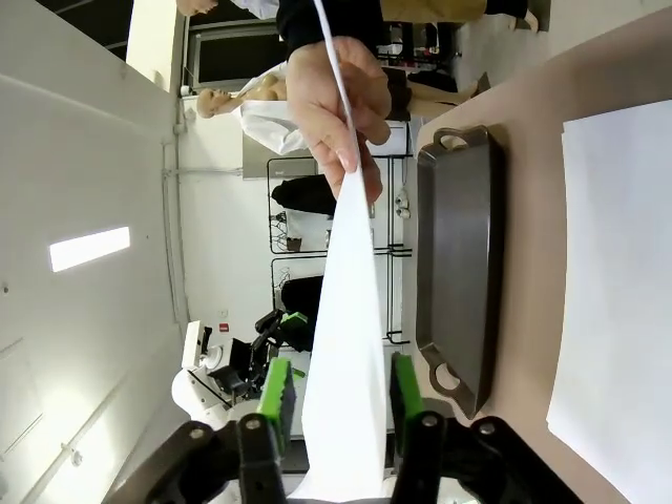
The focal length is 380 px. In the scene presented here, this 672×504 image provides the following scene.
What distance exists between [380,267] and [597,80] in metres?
3.971

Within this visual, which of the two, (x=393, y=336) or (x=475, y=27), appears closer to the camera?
(x=475, y=27)

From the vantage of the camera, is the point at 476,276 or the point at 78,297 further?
the point at 78,297

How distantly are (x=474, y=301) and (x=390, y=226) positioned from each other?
141.74 inches

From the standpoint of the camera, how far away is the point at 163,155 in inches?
144.48

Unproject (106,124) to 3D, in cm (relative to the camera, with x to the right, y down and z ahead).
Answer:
(-187.1, -110.6, 249.2)

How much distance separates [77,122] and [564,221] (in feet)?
9.470

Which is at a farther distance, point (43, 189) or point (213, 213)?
point (213, 213)

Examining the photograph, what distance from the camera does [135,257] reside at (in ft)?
10.301

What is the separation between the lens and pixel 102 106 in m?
2.384

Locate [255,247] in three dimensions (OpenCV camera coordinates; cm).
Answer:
(-96.4, -17.7, 421.9)

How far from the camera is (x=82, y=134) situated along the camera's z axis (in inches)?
85.74

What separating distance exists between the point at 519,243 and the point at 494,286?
6.4cm

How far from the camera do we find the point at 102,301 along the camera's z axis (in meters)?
2.527

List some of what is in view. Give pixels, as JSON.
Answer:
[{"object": "sheet", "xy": [352, 316]}]

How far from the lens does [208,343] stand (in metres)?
0.570

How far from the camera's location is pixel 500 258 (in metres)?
0.432

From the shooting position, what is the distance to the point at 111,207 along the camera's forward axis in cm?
269.0
